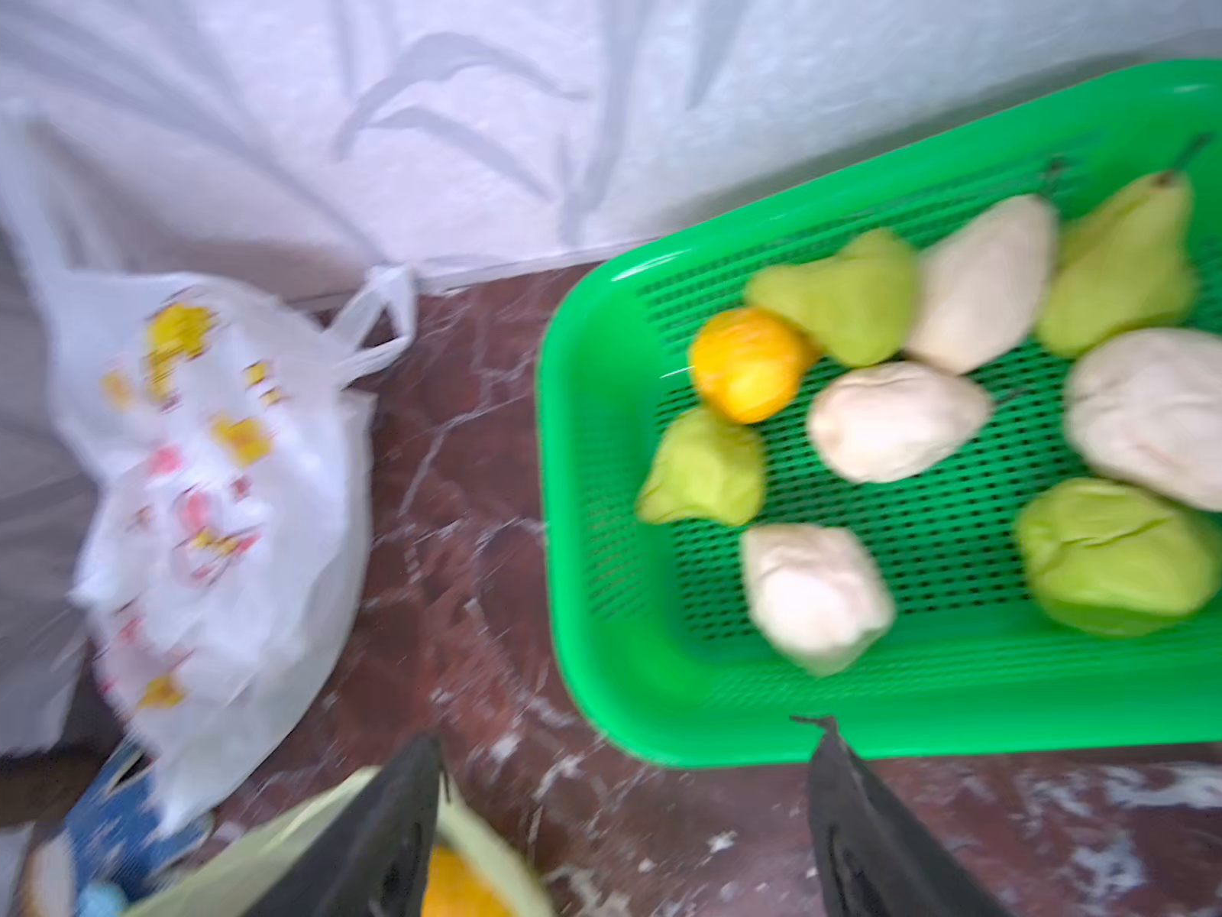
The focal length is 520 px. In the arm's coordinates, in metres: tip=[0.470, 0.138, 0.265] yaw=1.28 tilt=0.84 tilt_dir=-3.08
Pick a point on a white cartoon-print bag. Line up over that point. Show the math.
White cartoon-print bag: at (205, 412)
Spot straight below the gripper: (759, 677)
Error right in the image ~ -0.346 m
Error up in the image ~ 0.154 m
Image right, in the arm's axes = (cos(yaw), sin(yaw)) = (cos(1.28), sin(1.28)) = (0.287, 0.958)
Image up, in the arm's axes = (-sin(yaw), cos(yaw)) = (-0.958, 0.287)
Move = error right * image right + error up * image up = -0.346 * (0.287, 0.958) + 0.154 * (-0.958, 0.287) = (-0.247, -0.287) m
New position = tip + move = (0.470, 0.138) + (-0.247, -0.287) = (0.223, -0.149) m
Distance to move = sqrt((-0.247)**2 + (-0.287)**2) = 0.379 m
Lined up already (within 0.02 m)? 0.379 >= 0.02, so no
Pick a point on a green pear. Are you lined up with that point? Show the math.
Green pear: at (847, 297)
Spot straight below the gripper: (759, 677)
Error right in the image ~ 0.064 m
Error up in the image ~ 0.180 m
Image right, in the arm's axes = (cos(yaw), sin(yaw)) = (cos(1.28), sin(1.28)) = (0.287, 0.958)
Image up, in the arm's axes = (-sin(yaw), cos(yaw)) = (-0.958, 0.287)
Move = error right * image right + error up * image up = 0.064 * (0.287, 0.958) + 0.180 * (-0.958, 0.287) = (-0.154, 0.113) m
New position = tip + move = (0.470, 0.138) + (-0.154, 0.113) = (0.316, 0.251) m
Distance to move = sqrt((-0.154)**2 + 0.113**2) = 0.191 m
Lined up (within 0.02 m)? 0.191 >= 0.02, so no
